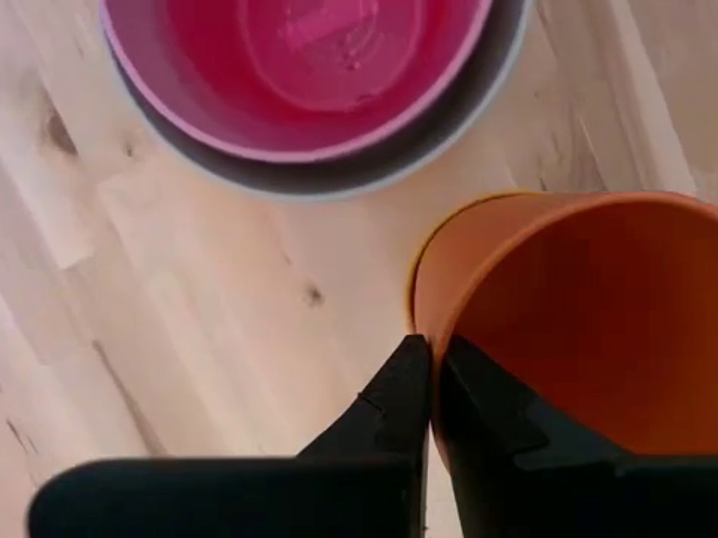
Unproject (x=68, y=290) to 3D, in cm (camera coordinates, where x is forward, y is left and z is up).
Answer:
(30.4, 17.6, -1.3)

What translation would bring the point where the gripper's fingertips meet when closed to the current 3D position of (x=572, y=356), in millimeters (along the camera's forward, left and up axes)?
(43, -52, -8)

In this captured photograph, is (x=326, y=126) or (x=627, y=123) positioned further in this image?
(x=627, y=123)

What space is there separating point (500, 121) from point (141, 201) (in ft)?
0.687

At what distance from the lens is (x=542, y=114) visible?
25.5 centimetres

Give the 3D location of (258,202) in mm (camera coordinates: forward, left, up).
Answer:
(281, 57, 38)

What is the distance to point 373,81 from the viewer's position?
0.233m

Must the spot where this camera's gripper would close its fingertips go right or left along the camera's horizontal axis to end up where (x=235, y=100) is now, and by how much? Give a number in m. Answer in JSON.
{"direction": "left", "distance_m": 0.070}

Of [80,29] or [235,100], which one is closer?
[235,100]

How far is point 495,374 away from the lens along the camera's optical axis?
81 mm

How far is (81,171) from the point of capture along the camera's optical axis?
0.292 meters

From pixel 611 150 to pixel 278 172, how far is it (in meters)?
0.181

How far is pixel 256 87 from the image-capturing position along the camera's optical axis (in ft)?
0.766

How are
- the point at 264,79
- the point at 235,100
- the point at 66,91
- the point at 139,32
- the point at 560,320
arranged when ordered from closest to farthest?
the point at 560,320 < the point at 139,32 < the point at 235,100 < the point at 264,79 < the point at 66,91

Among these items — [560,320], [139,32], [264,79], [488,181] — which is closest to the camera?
[560,320]

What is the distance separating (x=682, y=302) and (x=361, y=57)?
18.0 centimetres

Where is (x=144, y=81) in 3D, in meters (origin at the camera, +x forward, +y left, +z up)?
(0.184, 0.079, 0.070)

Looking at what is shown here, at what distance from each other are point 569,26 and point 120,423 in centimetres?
35.0

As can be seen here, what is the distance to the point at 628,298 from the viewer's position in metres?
0.139

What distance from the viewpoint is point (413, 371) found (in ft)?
0.272

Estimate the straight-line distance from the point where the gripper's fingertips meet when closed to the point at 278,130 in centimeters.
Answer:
13.2

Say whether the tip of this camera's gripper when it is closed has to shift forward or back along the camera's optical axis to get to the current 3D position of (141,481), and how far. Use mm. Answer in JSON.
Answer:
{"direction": "back", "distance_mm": 74}

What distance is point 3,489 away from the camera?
1.080 ft

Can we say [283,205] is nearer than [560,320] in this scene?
No

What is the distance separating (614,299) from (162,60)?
7.38 inches

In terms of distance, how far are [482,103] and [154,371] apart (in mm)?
247

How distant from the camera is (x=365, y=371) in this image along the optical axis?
28.7 centimetres
